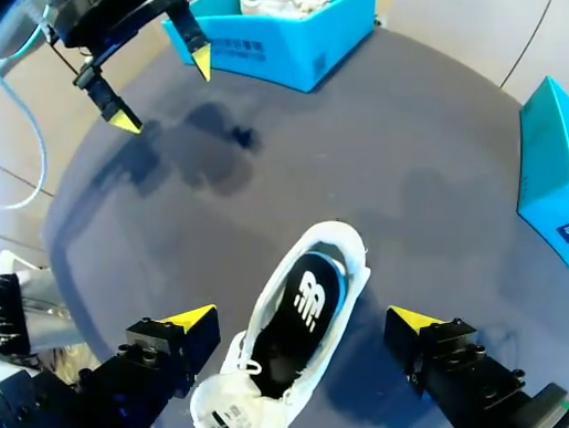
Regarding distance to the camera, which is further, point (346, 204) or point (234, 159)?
point (234, 159)

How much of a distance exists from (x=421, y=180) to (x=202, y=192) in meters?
0.315

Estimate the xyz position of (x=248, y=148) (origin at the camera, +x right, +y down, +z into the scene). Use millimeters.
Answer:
(-56, -99, 340)

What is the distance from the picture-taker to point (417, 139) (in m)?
0.300

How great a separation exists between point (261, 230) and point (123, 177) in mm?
322

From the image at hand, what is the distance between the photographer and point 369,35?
1.301 ft

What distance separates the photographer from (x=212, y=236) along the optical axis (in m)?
0.307

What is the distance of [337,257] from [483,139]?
36.4 cm

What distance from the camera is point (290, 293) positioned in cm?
20.6

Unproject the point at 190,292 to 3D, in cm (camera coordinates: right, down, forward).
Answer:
(-13.1, 10.6, 28.9)

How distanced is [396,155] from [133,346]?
347 mm

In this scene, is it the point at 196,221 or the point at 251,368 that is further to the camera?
the point at 196,221

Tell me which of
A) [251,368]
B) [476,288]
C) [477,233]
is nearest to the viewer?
[251,368]

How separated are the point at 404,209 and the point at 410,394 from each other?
9.87 inches

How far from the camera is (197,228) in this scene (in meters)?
0.315

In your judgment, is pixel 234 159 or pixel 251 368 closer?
pixel 251 368

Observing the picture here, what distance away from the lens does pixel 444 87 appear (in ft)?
1.065

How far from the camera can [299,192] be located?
304 mm

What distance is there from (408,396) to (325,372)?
0.400ft

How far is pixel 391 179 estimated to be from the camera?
11.37 inches

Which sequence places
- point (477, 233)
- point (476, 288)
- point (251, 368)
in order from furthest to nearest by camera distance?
point (477, 233) > point (476, 288) > point (251, 368)

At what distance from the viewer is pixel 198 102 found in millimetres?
398

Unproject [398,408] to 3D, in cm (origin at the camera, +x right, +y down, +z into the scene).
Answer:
(14.3, 25.3, 19.5)
